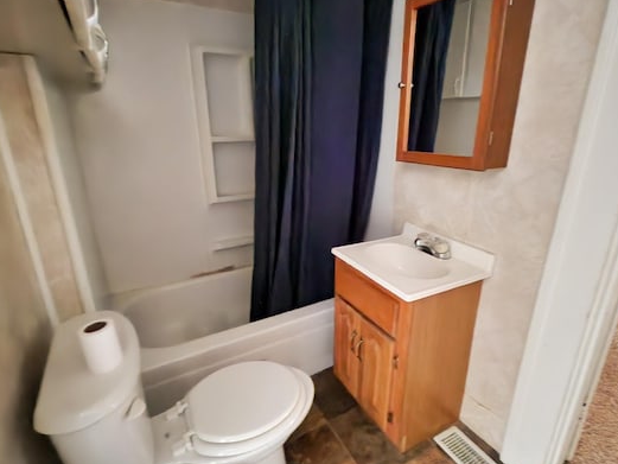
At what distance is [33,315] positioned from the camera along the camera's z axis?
0.95 m

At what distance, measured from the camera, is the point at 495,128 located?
1065 mm

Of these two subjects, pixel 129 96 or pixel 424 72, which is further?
pixel 129 96

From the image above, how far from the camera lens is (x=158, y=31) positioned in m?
1.61

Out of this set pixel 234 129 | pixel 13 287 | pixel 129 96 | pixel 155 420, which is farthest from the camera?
pixel 234 129

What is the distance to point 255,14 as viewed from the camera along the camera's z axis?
1424 mm

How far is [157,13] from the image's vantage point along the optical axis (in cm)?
159

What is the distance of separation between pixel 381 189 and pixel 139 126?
134 centimetres

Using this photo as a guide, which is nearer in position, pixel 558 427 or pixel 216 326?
pixel 558 427

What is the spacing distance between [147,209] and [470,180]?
1.67 metres

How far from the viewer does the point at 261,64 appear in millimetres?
1446

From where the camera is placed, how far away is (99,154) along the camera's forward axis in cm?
166

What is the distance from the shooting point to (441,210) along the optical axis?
4.67ft

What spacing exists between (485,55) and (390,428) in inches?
57.4

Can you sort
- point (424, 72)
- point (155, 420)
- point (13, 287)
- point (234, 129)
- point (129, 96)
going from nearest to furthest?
point (13, 287) < point (155, 420) < point (424, 72) < point (129, 96) < point (234, 129)

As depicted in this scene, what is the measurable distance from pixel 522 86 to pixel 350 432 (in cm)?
155

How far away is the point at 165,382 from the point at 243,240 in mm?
1031

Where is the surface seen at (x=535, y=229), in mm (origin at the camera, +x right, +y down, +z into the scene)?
(782, -8, 1083)

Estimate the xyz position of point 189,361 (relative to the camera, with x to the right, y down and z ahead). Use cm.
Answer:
(-49, 53, 130)

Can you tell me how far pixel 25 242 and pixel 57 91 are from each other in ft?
2.33

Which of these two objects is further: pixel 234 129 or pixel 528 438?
pixel 234 129

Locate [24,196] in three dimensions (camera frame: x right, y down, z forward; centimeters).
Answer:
(-89, -11, 100)

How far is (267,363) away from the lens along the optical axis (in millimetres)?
1228
